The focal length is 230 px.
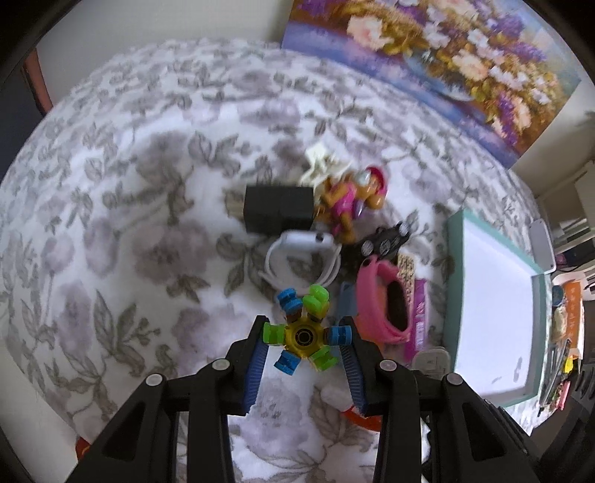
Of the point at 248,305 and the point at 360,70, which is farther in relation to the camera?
the point at 360,70

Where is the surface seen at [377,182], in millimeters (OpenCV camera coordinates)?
(70, -72, 192)

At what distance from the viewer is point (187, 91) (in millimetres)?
226

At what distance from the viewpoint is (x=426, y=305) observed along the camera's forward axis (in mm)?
192

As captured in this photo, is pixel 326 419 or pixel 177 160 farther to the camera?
pixel 177 160

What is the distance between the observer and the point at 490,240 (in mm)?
241

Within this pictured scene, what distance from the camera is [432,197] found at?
246 millimetres

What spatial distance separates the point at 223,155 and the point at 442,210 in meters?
0.27

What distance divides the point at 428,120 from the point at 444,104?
0.290 feet

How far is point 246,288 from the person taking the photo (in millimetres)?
174

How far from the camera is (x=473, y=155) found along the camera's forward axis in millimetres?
316

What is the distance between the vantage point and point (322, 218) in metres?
0.20

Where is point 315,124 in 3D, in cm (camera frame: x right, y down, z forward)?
(1.8, -16.6, 24.0)

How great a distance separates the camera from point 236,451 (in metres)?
0.13

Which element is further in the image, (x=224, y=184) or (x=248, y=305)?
(x=224, y=184)

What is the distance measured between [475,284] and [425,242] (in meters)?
0.09

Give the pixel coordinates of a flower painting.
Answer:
[446, 48]

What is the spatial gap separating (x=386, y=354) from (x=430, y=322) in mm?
61

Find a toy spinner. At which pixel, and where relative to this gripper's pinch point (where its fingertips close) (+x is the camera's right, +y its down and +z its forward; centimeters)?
(303, 336), offset (0.1, 0.2, -2.2)
